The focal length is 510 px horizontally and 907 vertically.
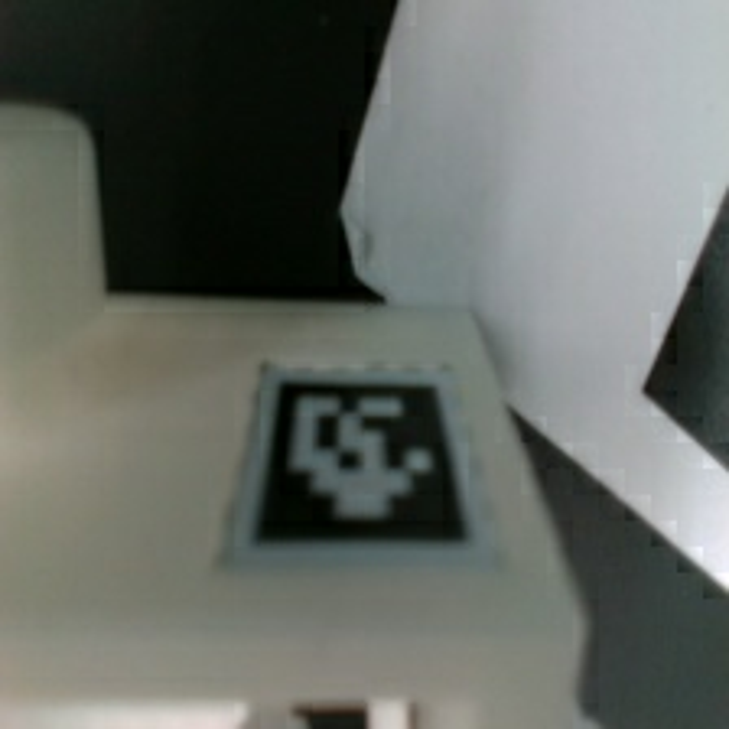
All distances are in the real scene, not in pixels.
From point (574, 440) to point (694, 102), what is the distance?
0.035m

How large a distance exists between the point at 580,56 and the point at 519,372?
0.029 meters

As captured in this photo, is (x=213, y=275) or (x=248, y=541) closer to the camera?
(x=248, y=541)

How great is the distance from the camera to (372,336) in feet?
0.250

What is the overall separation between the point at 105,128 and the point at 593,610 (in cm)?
9.6

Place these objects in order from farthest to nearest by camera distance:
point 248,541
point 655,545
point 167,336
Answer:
point 655,545, point 167,336, point 248,541

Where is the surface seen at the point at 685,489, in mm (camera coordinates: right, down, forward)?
(57, 13, 93)

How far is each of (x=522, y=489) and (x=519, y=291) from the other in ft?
0.110

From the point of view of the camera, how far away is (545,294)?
0.276 ft

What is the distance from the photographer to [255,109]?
0.077m

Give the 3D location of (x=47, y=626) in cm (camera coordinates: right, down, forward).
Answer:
(-2.5, 1.2, 4.0)

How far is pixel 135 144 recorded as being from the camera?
0.253 feet

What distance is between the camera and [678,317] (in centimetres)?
8.6

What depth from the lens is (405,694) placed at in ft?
0.140

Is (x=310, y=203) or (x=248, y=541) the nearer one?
(x=248, y=541)

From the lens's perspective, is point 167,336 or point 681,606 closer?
point 167,336

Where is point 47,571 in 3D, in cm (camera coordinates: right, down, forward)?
(-2.7, 1.0, 4.4)

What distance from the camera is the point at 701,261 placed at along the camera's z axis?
0.084 m

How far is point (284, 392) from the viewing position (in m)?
0.065

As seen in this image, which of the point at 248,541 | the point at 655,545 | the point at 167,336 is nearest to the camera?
the point at 248,541

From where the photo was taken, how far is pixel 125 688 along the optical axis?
0.135 ft

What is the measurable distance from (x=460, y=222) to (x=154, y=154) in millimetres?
47
